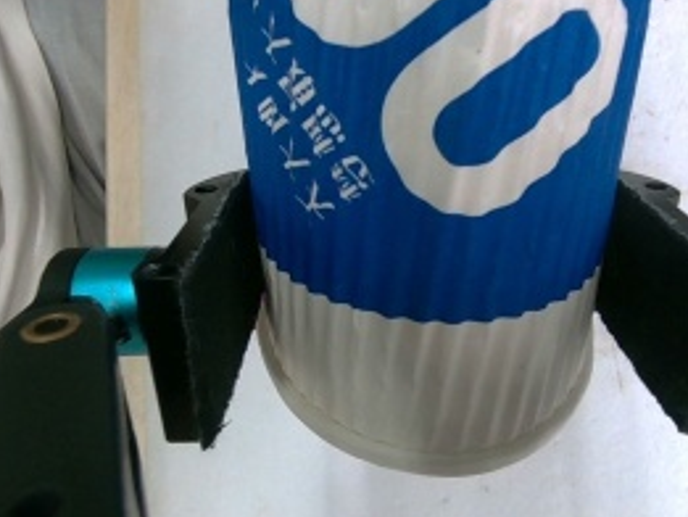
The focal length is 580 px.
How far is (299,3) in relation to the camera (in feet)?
0.225

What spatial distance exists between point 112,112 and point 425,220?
0.176 m

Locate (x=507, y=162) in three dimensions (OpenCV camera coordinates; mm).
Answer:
(21, -12, 71)

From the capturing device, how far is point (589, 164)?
0.251 ft

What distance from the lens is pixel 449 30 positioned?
64mm

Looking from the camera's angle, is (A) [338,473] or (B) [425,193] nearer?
(B) [425,193]

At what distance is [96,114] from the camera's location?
301 millimetres

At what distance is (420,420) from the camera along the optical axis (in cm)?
9.0

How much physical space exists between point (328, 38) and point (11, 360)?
5.1cm

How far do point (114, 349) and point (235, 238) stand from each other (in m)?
0.030

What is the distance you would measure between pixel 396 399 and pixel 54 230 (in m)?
0.234

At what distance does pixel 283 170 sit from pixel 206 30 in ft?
0.547

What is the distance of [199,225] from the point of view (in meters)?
0.087

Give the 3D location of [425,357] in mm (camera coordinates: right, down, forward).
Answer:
(12, 14, 84)

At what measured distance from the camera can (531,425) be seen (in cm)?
9.6

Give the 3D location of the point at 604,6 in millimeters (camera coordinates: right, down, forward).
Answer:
(31, -30, 66)

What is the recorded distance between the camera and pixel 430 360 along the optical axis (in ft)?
0.276

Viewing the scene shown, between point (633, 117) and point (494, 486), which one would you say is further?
point (633, 117)

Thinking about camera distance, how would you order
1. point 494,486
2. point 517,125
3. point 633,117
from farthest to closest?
1. point 633,117
2. point 494,486
3. point 517,125

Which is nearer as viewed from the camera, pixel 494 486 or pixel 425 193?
pixel 425 193

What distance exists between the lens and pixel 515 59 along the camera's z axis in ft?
0.216

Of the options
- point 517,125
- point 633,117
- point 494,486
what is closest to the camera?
point 517,125
